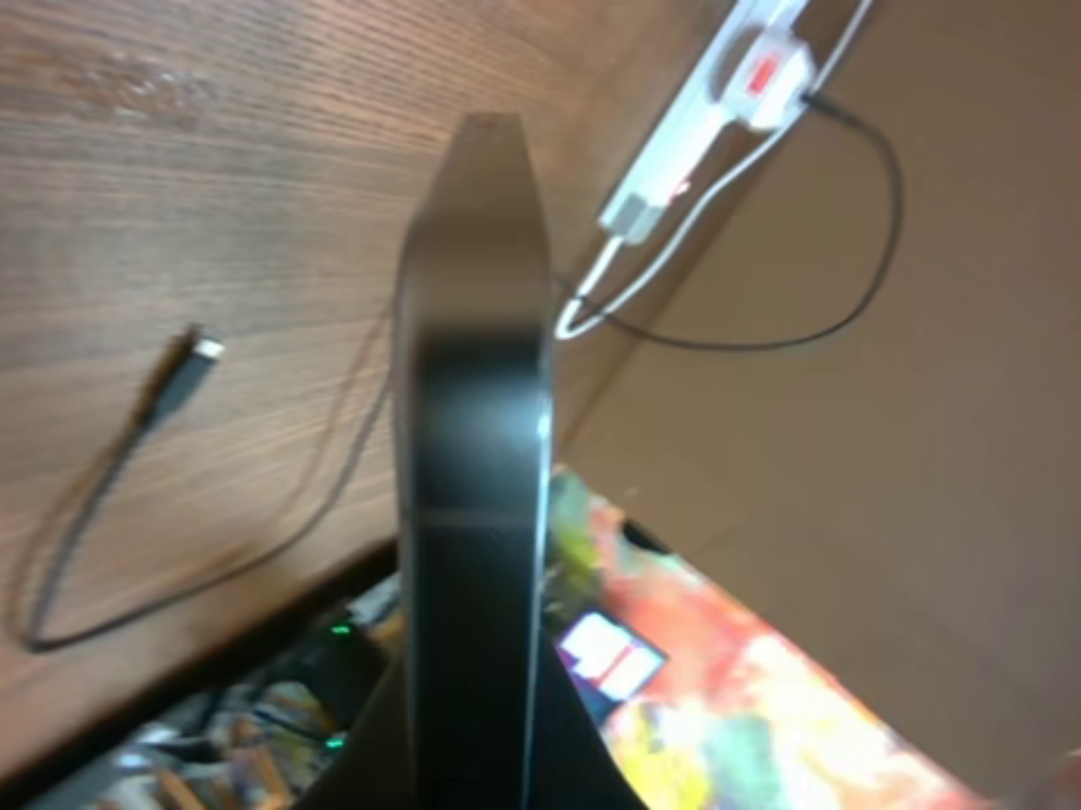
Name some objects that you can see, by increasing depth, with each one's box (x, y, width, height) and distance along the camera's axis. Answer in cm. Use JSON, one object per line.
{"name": "black USB cable", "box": [18, 328, 372, 327], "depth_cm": 25.4}
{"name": "white plug", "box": [721, 29, 94, 104], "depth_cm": 41.6}
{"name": "white power strip", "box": [599, 0, 209, 245], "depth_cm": 45.3}
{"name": "black USB cable", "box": [554, 92, 351, 261], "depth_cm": 76.4}

